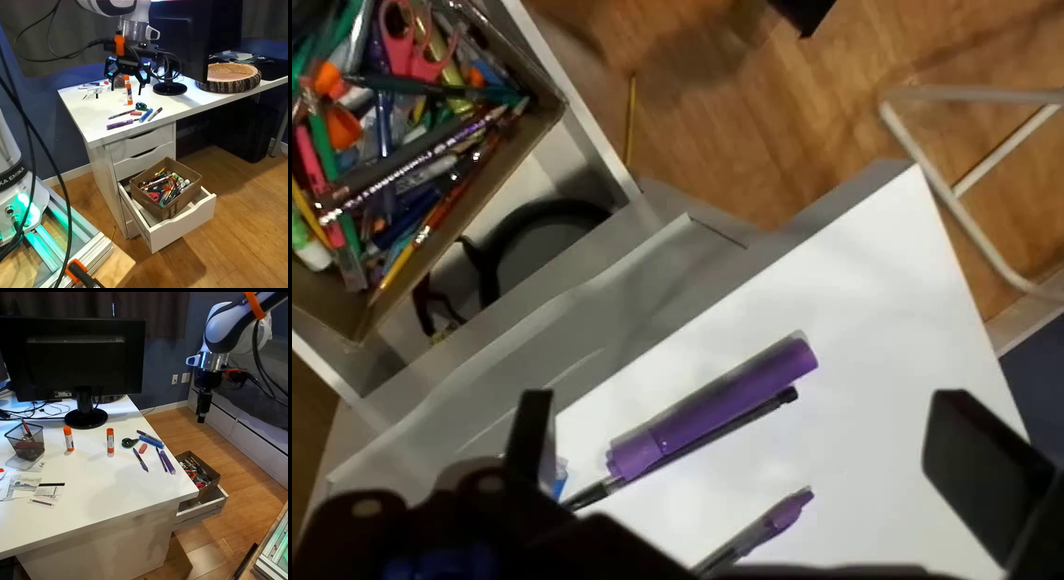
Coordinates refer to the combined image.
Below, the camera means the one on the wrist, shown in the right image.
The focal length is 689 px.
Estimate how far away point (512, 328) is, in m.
0.55
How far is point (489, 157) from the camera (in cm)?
53.4
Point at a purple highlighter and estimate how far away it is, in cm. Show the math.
Pixel: (713, 404)
Edge pixels: (608, 470), (809, 348)
Size in pixels = sqrt((809 - 608)**2 + (470 - 348)**2) = 235 px
True size ~ 12.1 cm
Depth = focal length * true size / size in pixels = 689 * 12.1 / 235 = 35.5 cm
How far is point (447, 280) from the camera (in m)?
0.72
